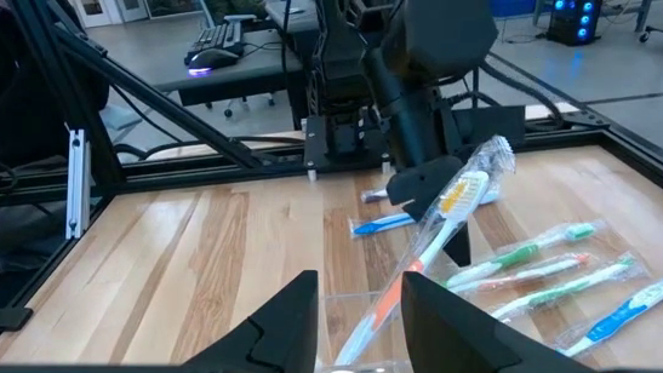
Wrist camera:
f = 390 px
(1) Tell the distance of the fingers tips to the blue-and-white toothbrush at (652, 294). Reply in plain English.
Solution: That's about 34.0 centimeters.
(2) The green toothbrush at (573, 231) within 16 centimeters of the fingers' ends? (yes/no)
Solution: No
